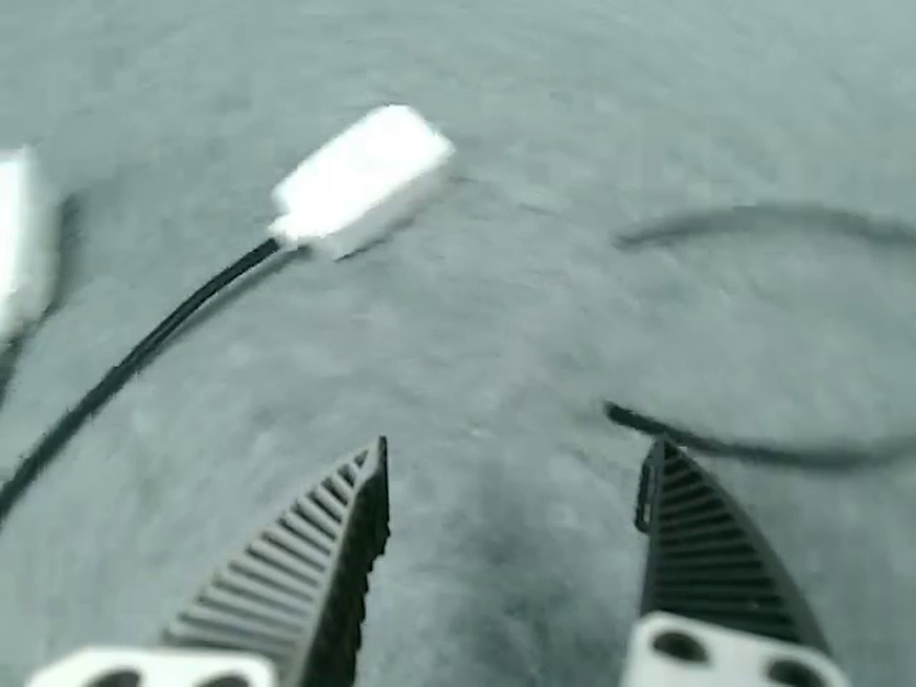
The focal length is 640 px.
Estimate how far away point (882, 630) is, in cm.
15.8
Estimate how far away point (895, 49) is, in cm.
27.4
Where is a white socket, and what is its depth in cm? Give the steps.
Position in the image: (367, 178)
Edges: (328, 142), (390, 228)
Size in the image = √((390 - 328)² + (228 - 142)²) = 106 px
Physical size ≈ 3.4 cm
Depth = focal length · physical size / size in the image = 640 · 3.4 / 106 = 20.5 cm
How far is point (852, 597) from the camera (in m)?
0.16
